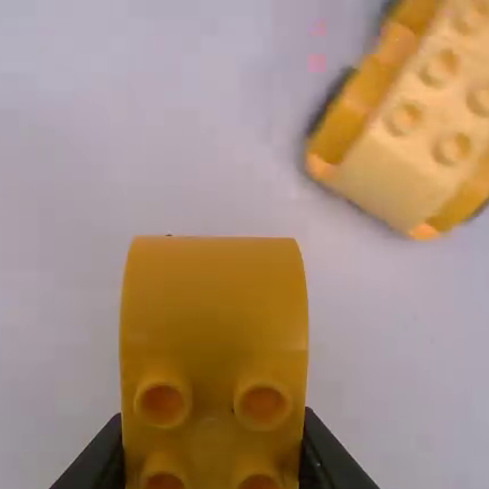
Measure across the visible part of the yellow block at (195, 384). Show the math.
Real size ~ 3.1 cm
Edge pixels: (121, 384), (306, 384)
Size in the image = 306 - 121 = 185 px
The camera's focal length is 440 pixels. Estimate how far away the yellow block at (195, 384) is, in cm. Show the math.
Distance from the camera = focal length * real size / size in the image = 440 * 3.1 / 185 = 7.4 cm
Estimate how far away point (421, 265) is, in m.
0.17
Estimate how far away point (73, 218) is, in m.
0.18
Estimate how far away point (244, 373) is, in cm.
7.3
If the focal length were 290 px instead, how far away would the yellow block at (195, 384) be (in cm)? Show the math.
Distance from the camera = focal length * real size / size in the image = 290 * 3.1 / 185 = 4.9 cm
